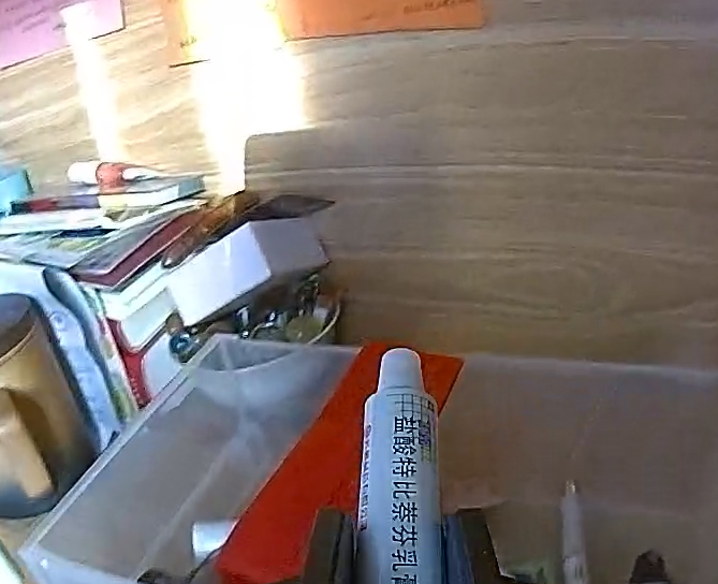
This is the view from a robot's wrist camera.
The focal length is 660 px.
- Roughly how far is the surface at (650, 346) from the surface at (499, 309) in the actual scene?
- 9.5cm
- Tell me how far into the scene the surface at (499, 309) sits, measured from the camera.
- 39.8cm
- The surface at (475, 501) and the surface at (650, 346): which is further from the camera?
- the surface at (650, 346)
